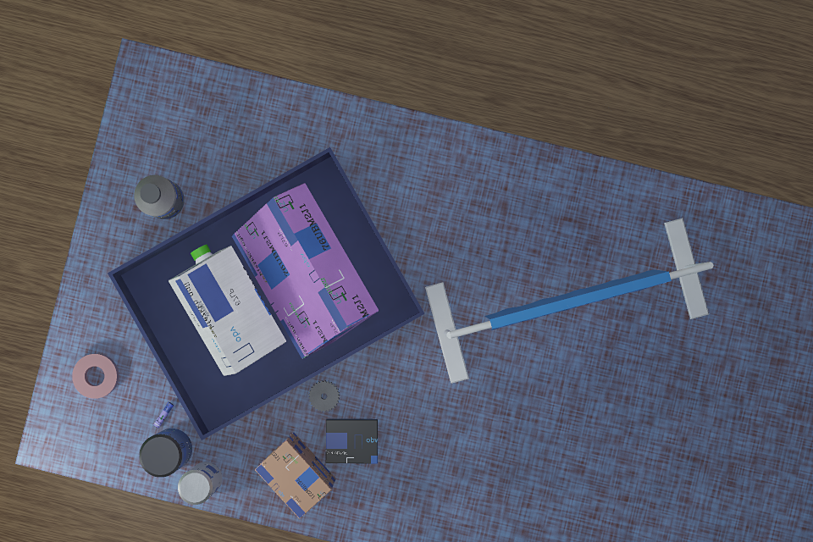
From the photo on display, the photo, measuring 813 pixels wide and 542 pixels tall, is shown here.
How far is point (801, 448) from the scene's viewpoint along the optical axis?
2508 mm

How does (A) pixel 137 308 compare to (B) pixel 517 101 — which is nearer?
(A) pixel 137 308

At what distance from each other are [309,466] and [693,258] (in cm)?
69.8

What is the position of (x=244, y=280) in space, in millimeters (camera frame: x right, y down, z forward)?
(-249, 15, 2395)

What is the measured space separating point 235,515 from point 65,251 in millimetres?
1146

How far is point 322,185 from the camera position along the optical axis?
251.6 cm

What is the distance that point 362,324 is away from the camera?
2.510 m

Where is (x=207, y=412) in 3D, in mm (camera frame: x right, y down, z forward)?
(-319, 228, 2508)

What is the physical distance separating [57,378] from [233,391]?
28.5 centimetres

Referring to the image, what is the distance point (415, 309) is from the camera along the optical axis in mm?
2511

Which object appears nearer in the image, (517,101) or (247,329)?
(247,329)

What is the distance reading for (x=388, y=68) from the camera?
3.461 m

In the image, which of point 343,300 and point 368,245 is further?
point 368,245

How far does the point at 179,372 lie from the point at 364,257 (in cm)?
35.1

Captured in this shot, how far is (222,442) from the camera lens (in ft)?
8.233

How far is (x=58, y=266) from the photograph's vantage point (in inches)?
135.90

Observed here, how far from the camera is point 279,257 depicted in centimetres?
238.9
